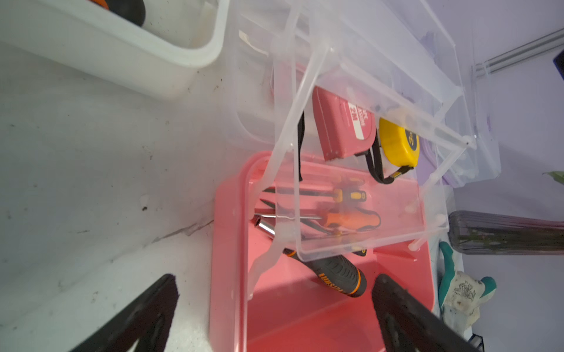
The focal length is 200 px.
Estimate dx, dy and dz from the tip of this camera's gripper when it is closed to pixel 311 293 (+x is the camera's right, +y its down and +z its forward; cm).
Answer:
(3.8, 7.8, 13.0)

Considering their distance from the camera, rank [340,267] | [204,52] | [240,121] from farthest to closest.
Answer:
[340,267] > [240,121] > [204,52]

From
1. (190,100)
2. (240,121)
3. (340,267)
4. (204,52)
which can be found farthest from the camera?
(340,267)

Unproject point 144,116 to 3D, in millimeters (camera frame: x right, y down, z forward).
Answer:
(-105, -42, 154)

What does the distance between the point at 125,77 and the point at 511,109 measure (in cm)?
89.2

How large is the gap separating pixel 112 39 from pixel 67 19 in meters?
0.016

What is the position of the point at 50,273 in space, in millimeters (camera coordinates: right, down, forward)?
(-135, 56, 116)

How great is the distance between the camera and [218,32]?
0.118 meters

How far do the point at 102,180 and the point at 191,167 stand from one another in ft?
0.190

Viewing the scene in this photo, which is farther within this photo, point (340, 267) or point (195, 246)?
point (340, 267)

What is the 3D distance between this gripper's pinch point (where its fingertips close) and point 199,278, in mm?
97

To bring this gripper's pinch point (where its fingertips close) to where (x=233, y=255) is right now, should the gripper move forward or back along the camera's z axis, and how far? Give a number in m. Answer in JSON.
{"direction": "forward", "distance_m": 0.030}

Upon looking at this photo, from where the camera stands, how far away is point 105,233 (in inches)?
5.22

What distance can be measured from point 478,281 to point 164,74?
0.639m

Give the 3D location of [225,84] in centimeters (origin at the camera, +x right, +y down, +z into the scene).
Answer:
(-5.3, -8.5, 19.8)

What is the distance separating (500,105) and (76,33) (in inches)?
35.79

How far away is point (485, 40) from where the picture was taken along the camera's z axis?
0.532 metres

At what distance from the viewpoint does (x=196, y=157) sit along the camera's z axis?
173mm

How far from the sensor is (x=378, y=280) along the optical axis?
93 millimetres

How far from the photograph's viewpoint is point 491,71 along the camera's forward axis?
23.62 inches

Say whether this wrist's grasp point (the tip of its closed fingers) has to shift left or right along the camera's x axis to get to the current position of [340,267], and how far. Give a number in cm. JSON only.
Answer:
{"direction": "right", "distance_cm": 7.1}

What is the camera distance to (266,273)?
0.196 metres

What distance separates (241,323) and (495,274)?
776 millimetres

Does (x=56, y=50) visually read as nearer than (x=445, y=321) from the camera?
Yes

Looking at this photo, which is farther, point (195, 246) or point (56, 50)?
point (195, 246)

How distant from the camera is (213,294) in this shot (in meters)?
0.155

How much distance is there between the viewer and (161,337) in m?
0.083
